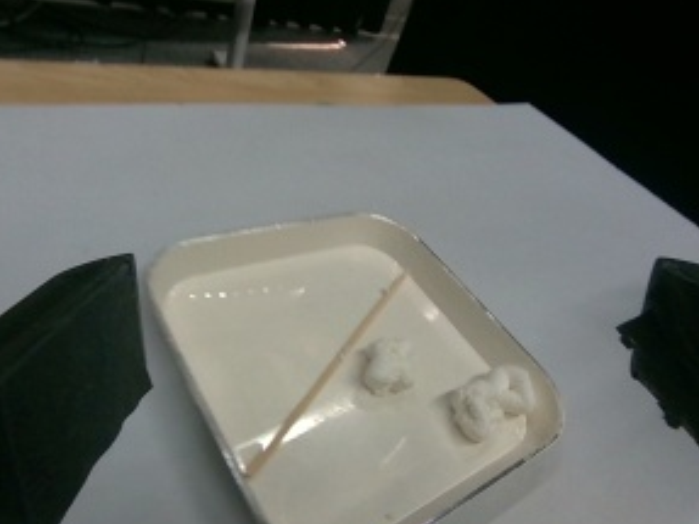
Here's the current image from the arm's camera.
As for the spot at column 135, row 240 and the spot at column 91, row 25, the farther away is the spot at column 91, row 25.
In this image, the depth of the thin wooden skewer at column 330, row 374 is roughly 9.1 inches.
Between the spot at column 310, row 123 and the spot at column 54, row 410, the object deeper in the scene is the spot at column 310, row 123.
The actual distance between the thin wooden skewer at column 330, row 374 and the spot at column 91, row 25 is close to 75.3 inches.
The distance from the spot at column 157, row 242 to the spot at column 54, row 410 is 8.0 inches.
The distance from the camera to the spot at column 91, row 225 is 10.0 inches.
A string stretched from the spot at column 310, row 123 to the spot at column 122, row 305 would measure 13.3 inches.
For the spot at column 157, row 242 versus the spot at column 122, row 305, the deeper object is the spot at column 157, row 242.
